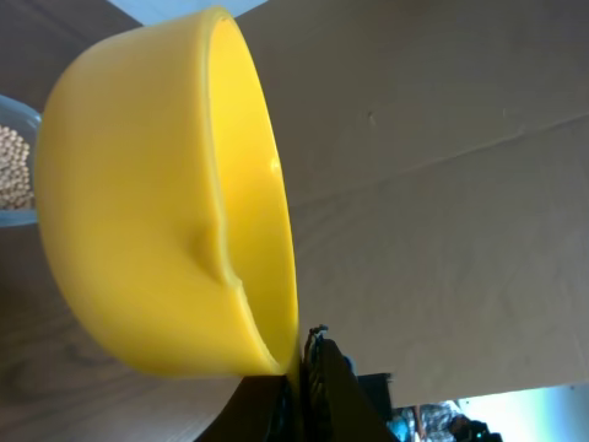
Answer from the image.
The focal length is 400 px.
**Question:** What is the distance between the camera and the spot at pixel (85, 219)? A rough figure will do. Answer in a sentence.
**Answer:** Its depth is about 72 mm.

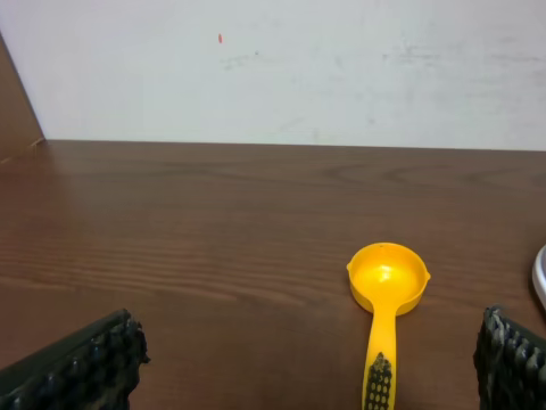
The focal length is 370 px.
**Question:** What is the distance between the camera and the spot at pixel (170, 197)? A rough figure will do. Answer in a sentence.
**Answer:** Its depth is about 495 mm.

